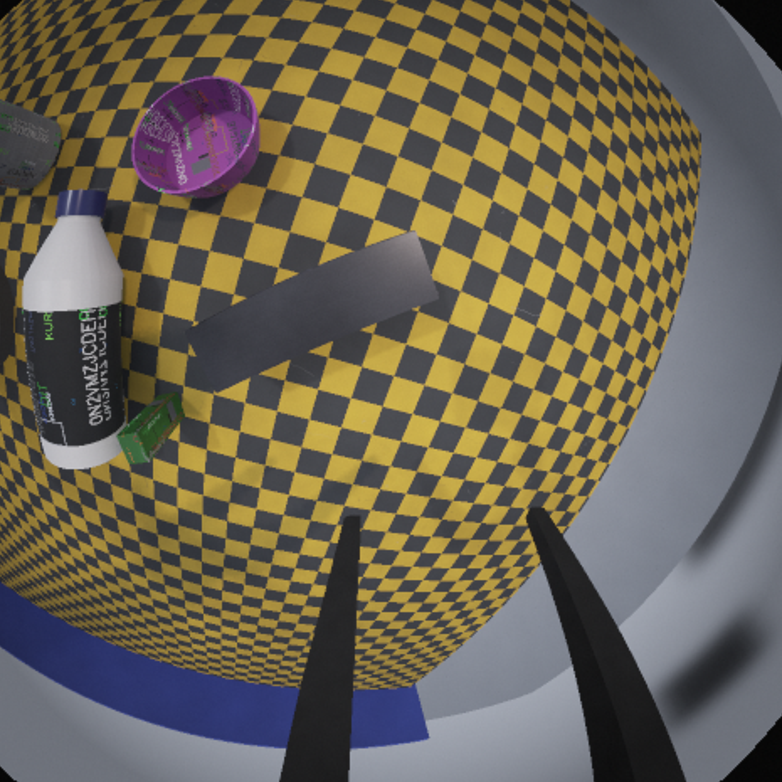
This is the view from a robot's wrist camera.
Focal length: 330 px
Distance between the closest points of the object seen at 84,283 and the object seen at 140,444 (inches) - 0.6 inches
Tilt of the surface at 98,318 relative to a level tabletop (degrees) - 71°
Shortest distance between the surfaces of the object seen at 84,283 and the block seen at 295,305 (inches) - 2.2 inches
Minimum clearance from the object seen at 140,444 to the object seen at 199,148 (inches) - 4.4 inches
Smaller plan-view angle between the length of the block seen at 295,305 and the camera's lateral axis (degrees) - 20°
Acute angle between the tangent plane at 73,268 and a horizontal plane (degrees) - 50°
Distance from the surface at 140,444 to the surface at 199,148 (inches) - 6.3 inches
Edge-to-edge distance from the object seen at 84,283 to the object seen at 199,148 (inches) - 0.9 inches
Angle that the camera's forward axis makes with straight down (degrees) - 24°
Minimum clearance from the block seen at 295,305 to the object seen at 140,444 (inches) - 2.0 inches
